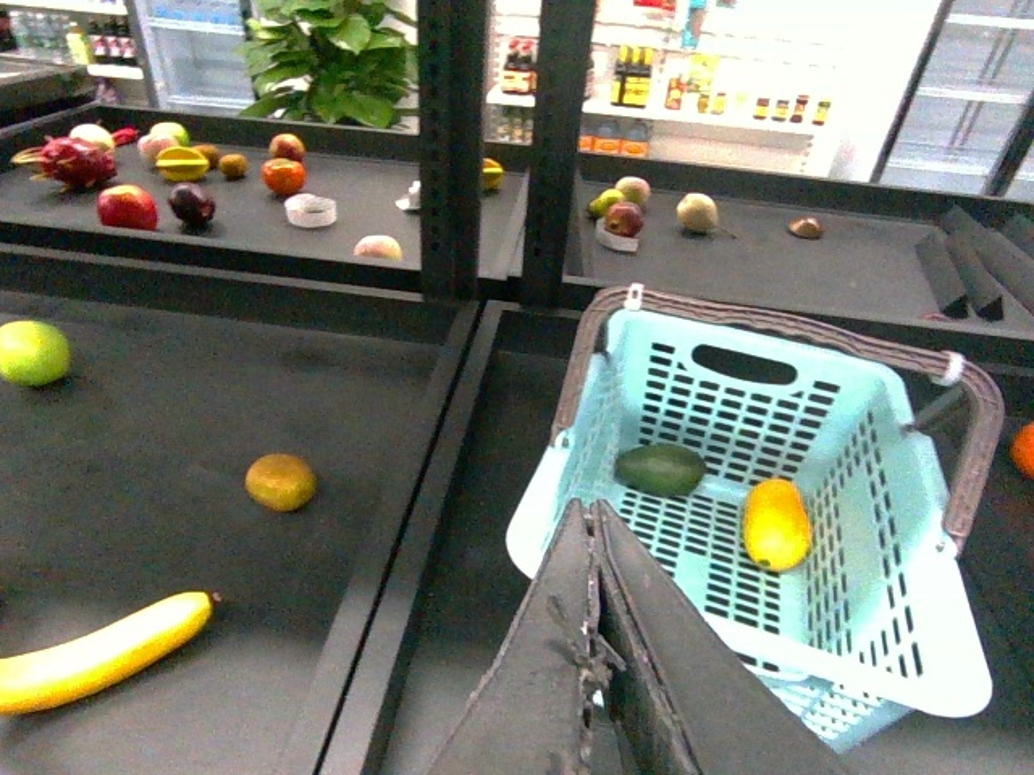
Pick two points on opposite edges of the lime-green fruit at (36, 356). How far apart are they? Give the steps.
Physical size ≈ 8.3 cm
Opposite edges: (36, 320), (36, 386)
Size in pixels = 386 − 320 = 66 px
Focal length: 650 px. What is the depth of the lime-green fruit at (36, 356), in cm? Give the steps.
Depth = focal length × physical size / size in pixels = 650 × 8.3 / 66 = 81.7 cm
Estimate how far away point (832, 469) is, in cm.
66.8
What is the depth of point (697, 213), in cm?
137.2
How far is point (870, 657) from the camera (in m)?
0.461
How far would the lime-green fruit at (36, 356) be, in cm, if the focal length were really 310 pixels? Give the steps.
Depth = focal length × physical size / size in pixels = 310 × 8.3 / 66 = 39.0 cm
